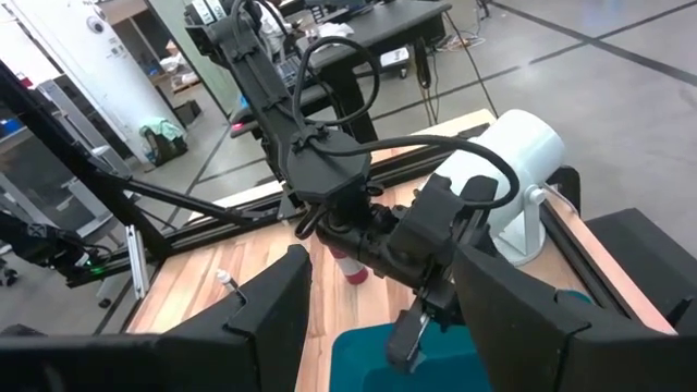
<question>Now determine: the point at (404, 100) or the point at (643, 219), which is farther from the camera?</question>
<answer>the point at (404, 100)</answer>
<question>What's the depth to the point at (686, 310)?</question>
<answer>around 63.5 centimeters</answer>
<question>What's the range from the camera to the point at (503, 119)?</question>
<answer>around 41.0 centimeters</answer>
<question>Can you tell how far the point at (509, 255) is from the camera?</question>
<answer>around 45.1 centimeters</answer>
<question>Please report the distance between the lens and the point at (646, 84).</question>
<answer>around 206.3 centimeters</answer>
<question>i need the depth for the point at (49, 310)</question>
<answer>around 248.5 centimeters</answer>
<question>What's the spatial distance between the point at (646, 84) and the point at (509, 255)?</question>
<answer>around 236.2 centimeters</answer>
